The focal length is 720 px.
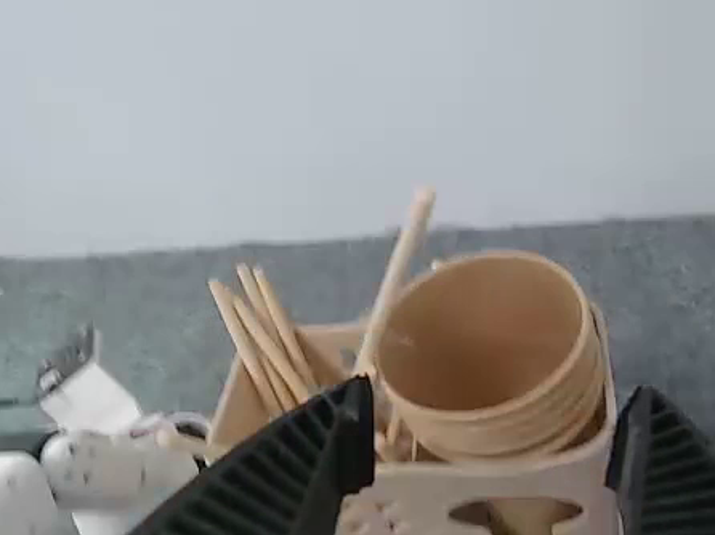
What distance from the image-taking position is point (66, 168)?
0.679 m

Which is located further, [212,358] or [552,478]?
[212,358]

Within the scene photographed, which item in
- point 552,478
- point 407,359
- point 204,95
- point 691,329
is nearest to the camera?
point 552,478

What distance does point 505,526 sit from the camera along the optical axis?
0.944ft

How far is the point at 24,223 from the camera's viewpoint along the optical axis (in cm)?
75.0

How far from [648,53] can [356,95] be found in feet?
0.679

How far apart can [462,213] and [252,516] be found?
506mm

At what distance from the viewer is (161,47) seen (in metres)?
0.558

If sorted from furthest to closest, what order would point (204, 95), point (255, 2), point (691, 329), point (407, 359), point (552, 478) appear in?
1. point (204, 95)
2. point (255, 2)
3. point (691, 329)
4. point (407, 359)
5. point (552, 478)

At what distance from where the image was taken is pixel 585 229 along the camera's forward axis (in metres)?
0.527

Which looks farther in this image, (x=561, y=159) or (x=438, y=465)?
(x=561, y=159)

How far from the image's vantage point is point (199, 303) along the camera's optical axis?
617mm

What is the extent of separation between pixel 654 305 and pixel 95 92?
46.1 cm

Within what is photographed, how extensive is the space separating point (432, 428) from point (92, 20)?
18.13 inches

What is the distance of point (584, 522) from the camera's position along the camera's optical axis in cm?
27.0

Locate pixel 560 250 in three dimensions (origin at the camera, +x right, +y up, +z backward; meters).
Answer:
(0.149, 0.012, -0.519)

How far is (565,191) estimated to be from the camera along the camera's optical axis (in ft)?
1.779

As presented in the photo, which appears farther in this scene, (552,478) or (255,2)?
(255,2)

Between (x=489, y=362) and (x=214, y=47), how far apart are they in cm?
35.9

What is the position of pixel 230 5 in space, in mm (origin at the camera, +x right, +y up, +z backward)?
(-89, 184, -517)

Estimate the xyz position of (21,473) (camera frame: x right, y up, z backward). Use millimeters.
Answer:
(-122, -75, -279)

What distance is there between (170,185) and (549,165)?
33.1 centimetres

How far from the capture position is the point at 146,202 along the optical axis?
2.235 feet
